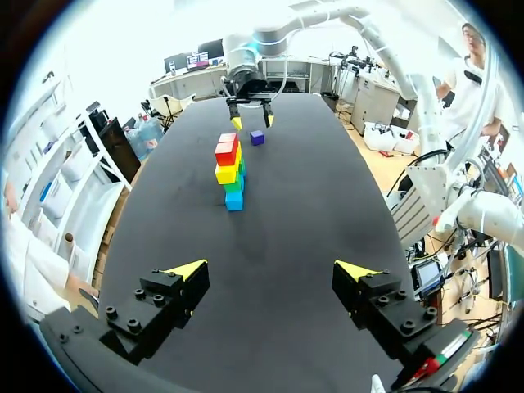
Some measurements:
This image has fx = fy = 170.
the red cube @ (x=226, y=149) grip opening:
3.7 cm
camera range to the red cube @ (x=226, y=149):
28.1 cm
